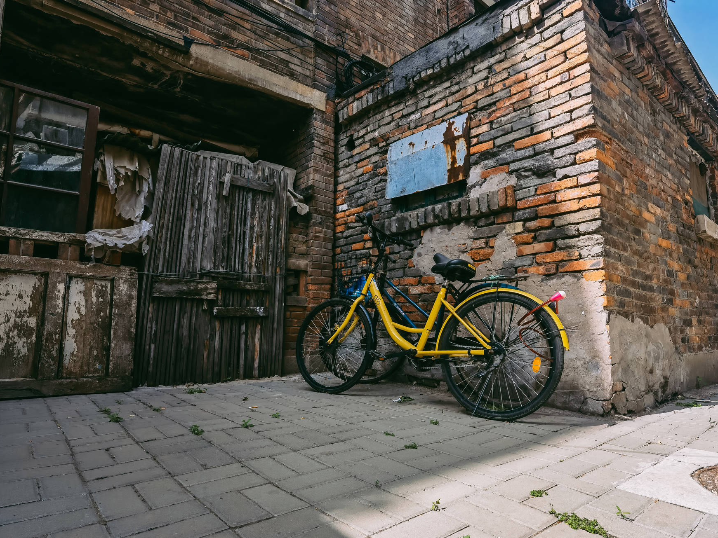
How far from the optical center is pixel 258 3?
4.96 metres

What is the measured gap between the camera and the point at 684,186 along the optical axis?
14.9 feet

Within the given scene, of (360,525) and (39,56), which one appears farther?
(39,56)

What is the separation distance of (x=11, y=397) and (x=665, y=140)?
21.2 ft

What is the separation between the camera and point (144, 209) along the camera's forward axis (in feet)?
14.0

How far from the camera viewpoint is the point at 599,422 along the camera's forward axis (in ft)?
8.73

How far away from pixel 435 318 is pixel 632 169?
2.16 m

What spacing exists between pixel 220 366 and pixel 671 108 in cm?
558

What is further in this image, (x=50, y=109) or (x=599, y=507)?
(x=50, y=109)

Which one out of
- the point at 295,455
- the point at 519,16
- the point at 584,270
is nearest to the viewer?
the point at 295,455

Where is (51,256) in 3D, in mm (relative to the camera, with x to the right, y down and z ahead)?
(-2714, -111, 3574)

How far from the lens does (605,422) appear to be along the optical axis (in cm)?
265

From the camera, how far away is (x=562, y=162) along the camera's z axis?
3161 mm

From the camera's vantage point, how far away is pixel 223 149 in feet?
18.2

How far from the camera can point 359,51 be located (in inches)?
240

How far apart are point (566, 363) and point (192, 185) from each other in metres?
3.95

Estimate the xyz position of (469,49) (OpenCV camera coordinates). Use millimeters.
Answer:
(1070, -2138, 3935)

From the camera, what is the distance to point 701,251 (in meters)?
4.75

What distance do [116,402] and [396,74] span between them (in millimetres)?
4363

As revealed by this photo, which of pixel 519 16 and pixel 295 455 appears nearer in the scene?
pixel 295 455

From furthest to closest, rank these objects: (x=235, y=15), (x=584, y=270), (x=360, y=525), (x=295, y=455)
(x=235, y=15) > (x=584, y=270) > (x=295, y=455) > (x=360, y=525)

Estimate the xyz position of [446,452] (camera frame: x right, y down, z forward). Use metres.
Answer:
(0.44, 0.93, 2.05)

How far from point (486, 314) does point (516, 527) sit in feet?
7.06
